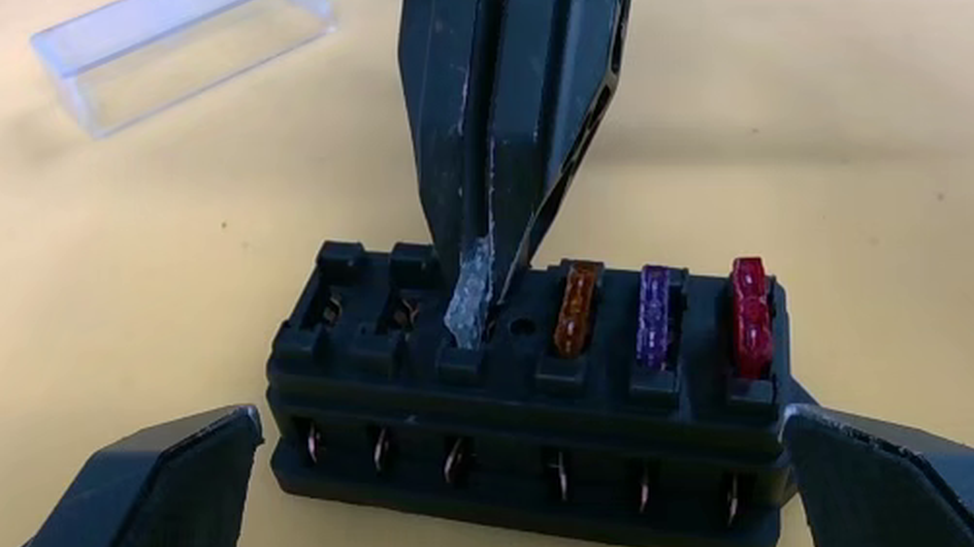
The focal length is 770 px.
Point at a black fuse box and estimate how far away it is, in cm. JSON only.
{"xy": [594, 447], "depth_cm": 12.6}
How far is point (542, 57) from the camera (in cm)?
11.5
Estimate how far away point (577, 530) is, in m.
0.14
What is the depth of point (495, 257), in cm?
13.0
